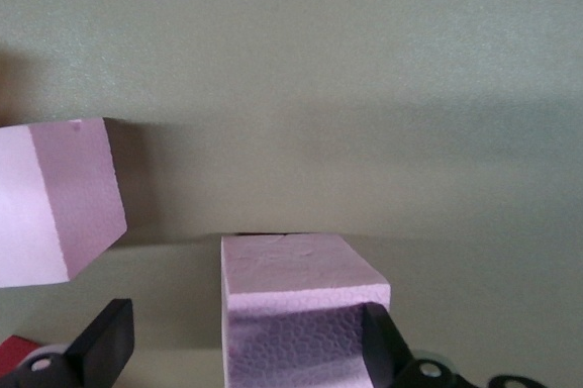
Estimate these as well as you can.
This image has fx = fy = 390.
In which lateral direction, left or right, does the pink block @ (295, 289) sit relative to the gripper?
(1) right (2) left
(1) right
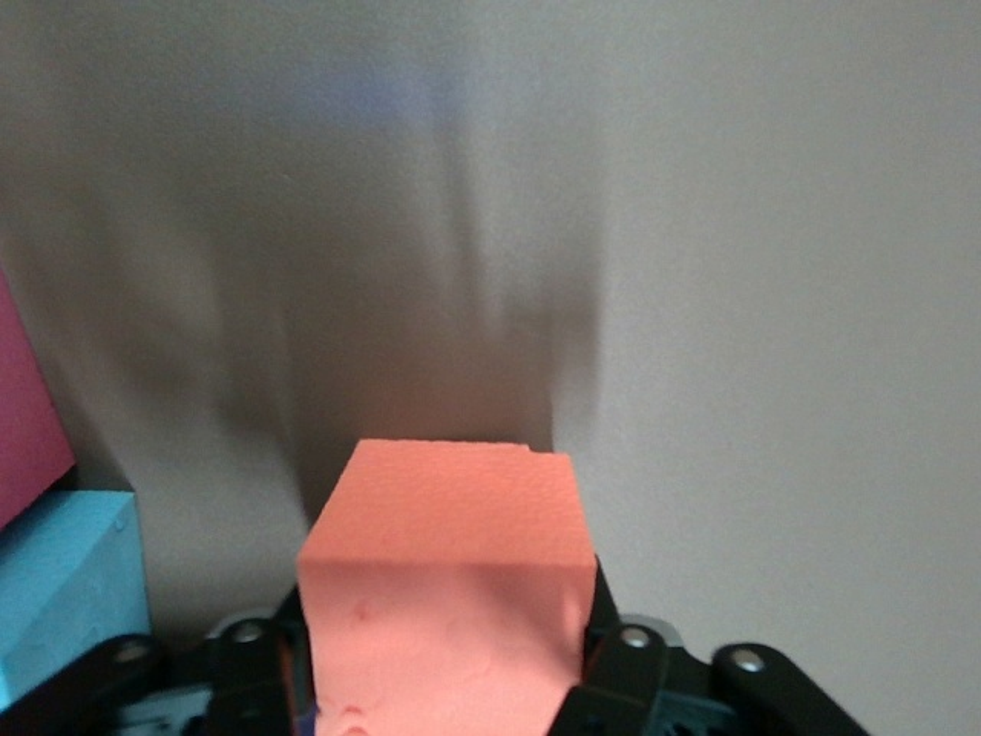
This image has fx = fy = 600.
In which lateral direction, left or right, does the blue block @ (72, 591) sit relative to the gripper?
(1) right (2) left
(2) left
